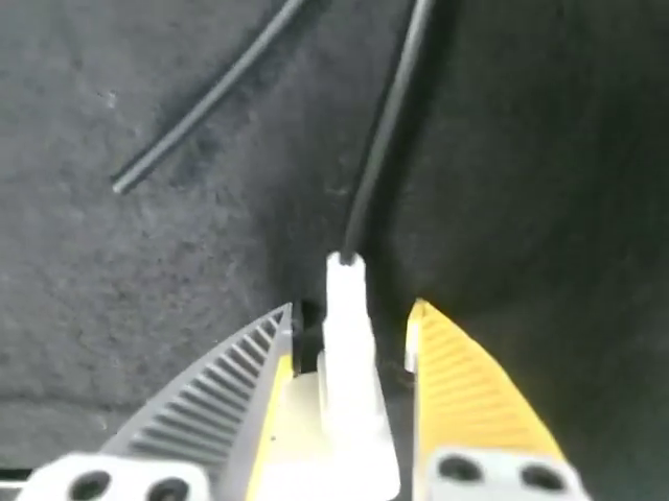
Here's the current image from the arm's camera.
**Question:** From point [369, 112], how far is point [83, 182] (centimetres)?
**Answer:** About 6.1 centimetres.

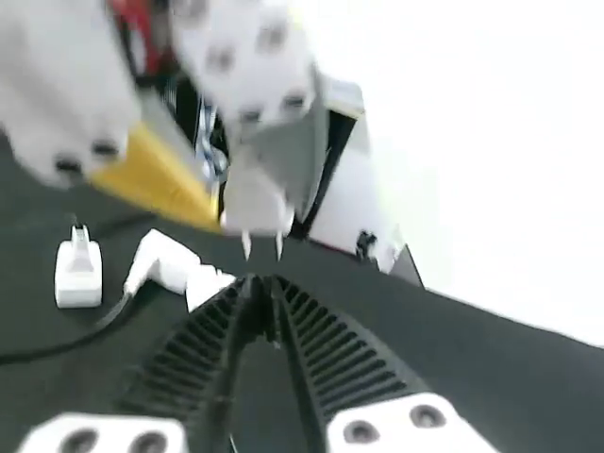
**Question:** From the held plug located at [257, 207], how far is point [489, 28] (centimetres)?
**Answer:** About 119.6 centimetres.

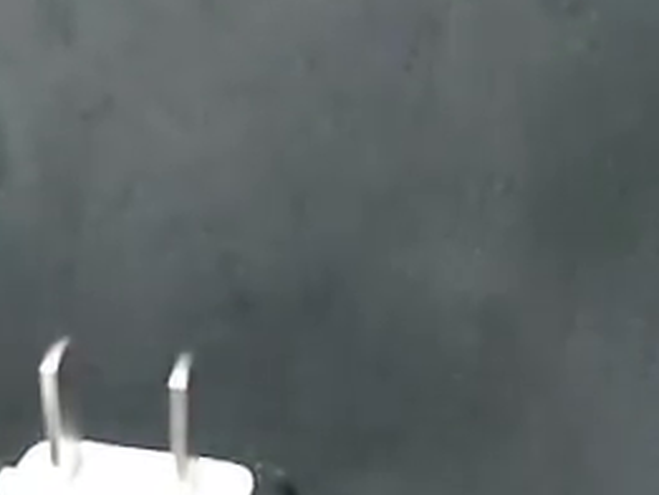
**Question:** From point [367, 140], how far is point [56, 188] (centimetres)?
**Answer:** About 6.4 centimetres.

